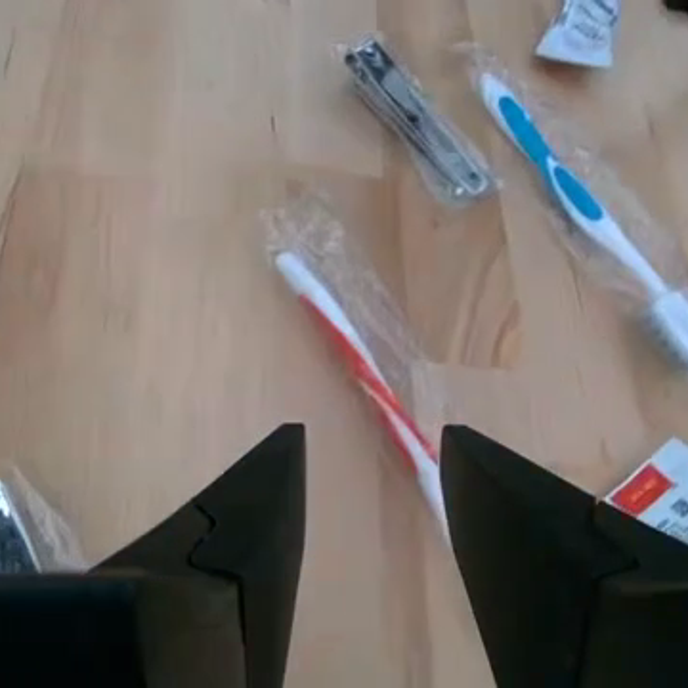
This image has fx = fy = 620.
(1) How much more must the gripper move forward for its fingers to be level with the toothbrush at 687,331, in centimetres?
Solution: 12.7 centimetres
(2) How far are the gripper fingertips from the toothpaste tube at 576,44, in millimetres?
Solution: 284 millimetres
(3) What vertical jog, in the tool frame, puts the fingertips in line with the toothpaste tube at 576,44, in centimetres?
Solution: up by 9.4 centimetres
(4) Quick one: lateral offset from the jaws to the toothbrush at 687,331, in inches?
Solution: right by 5.1 inches
